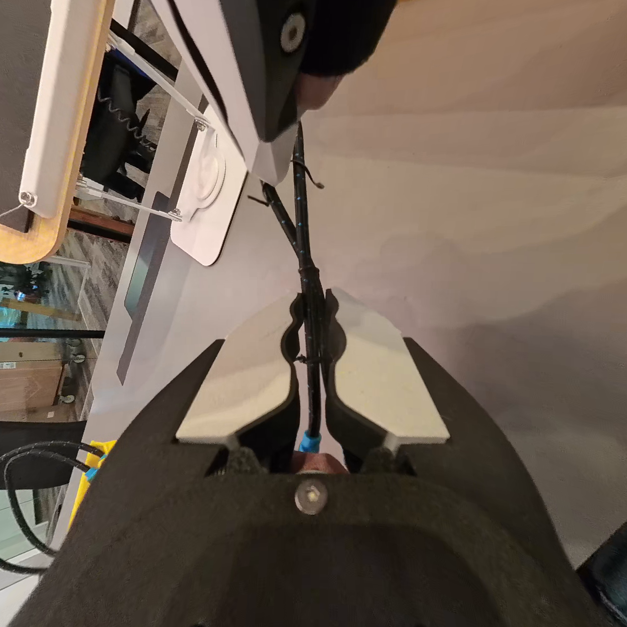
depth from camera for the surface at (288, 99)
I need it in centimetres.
7.6
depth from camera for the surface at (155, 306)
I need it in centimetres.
47.8
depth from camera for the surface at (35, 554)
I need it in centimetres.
328.2
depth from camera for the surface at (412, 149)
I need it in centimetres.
20.6
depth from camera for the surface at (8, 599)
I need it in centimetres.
310.5
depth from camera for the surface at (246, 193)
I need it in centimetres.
33.8
